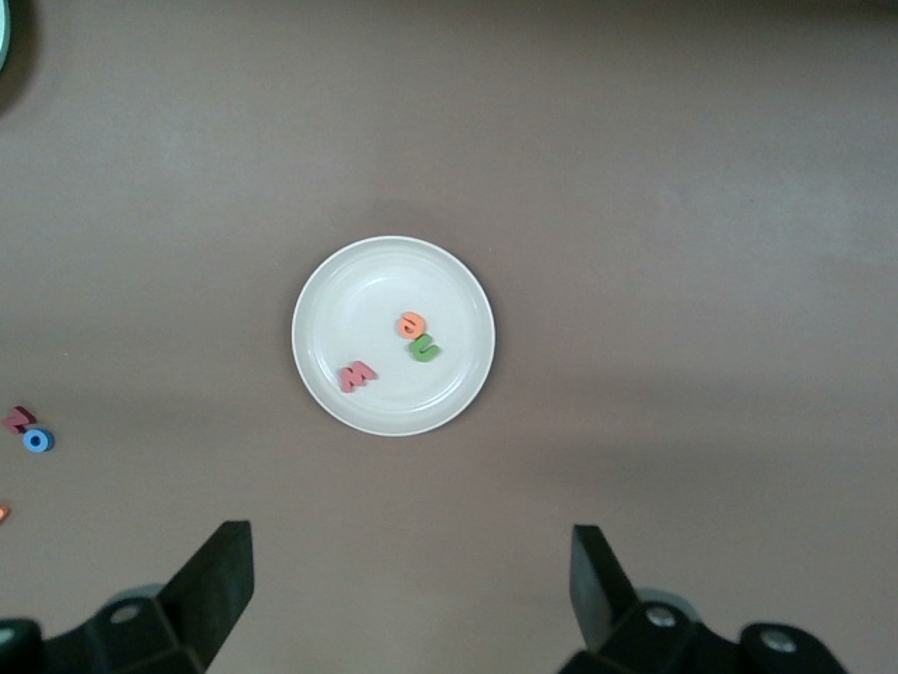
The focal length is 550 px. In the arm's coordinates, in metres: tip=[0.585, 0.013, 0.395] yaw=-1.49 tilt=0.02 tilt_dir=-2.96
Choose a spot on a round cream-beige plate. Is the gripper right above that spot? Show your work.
Round cream-beige plate: at (463, 372)
Going straight down, the gripper lands at: (437, 346)
Offset right in the picture ≈ 0.027 m
Offset up in the picture ≈ -0.026 m
Picture right, in the arm's axes = (cos(yaw), sin(yaw)) = (cos(-1.49), sin(-1.49)) = (0.081, -0.997)
Picture up, in the arm's axes = (-sin(yaw), cos(yaw)) = (0.997, 0.081)
Move = offset right × picture right + offset up × picture up = 0.027 × (0.081, -0.997) + (-0.026) × (0.997, 0.081) = (-0.024, -0.029) m
Target = tip + move = (0.585, 0.013) + (-0.024, -0.029) = (0.561, -0.016) m
Distance to move = √((-0.024)² + (-0.029)²) = 0.038 m
Lined up (within 0.02 m)? 0.038 ≥ 0.02, so no
